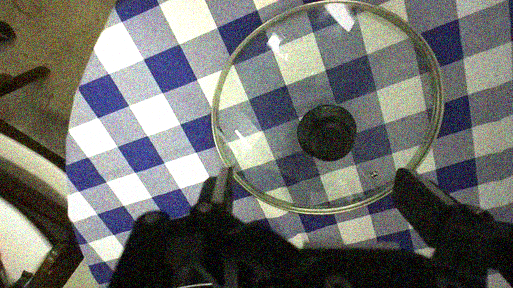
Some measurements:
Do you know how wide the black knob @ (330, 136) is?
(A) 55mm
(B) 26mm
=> (A)
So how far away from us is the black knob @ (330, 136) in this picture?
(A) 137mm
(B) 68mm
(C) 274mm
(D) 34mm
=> (C)
